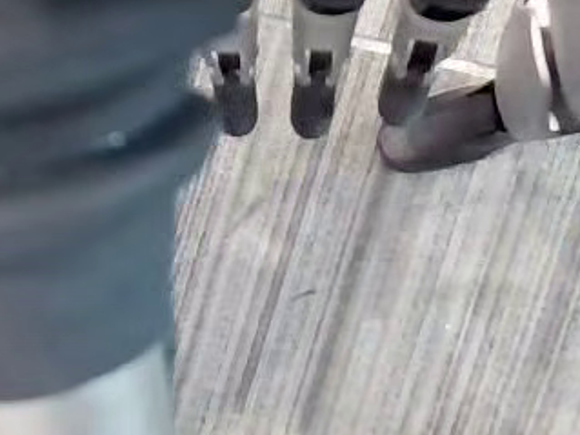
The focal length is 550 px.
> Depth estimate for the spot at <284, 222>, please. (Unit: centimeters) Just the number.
55.4
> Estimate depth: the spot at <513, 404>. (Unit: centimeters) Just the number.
50.9
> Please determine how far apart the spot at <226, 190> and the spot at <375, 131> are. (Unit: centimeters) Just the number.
16.3
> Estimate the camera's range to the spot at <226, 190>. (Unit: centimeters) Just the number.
56.7
